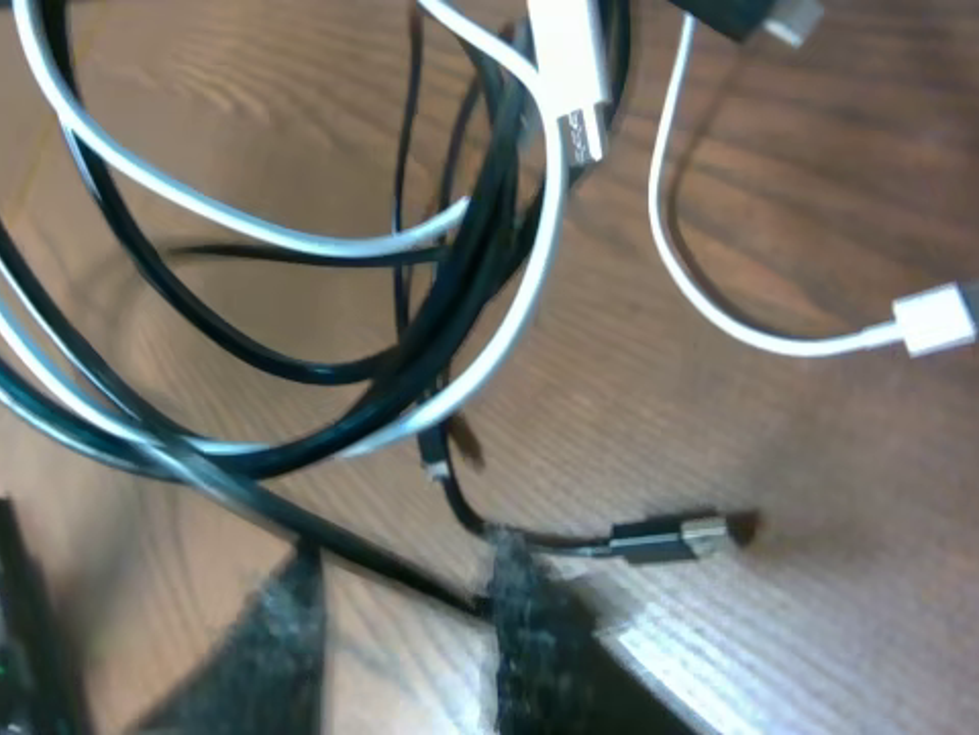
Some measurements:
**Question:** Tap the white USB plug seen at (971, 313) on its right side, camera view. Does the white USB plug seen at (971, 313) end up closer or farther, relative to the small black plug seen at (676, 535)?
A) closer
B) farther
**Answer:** A)

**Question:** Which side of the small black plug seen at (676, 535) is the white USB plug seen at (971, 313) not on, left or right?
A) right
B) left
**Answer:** B)

